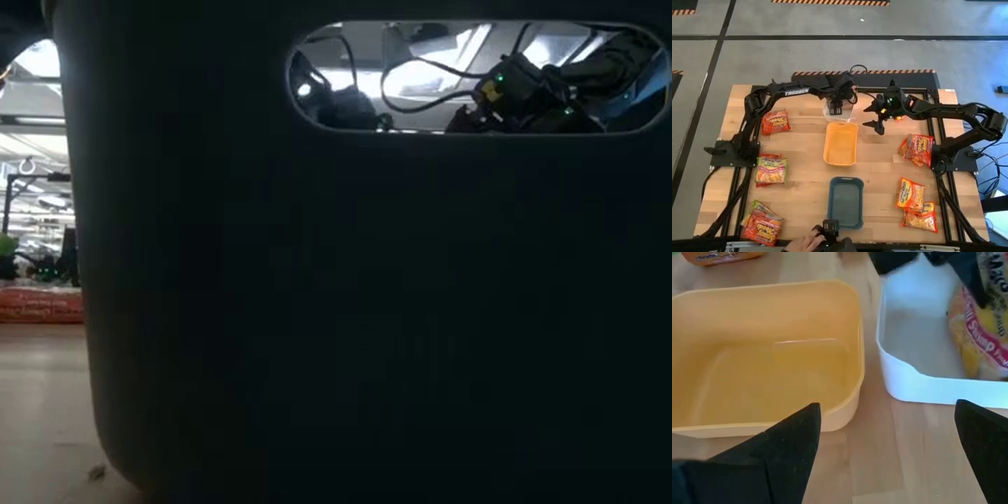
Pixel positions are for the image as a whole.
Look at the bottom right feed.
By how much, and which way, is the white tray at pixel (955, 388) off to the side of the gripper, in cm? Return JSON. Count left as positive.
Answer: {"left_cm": -6.8}
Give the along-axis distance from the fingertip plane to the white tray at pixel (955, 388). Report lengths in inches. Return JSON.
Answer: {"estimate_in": 3.3}
